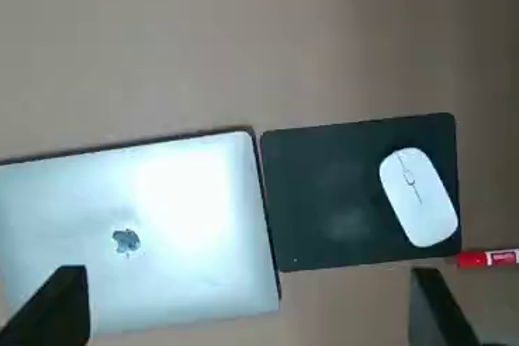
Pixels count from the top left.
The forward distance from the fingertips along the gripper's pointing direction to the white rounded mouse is 40.4 cm.
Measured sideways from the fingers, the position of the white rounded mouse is 14.3 cm to the right.
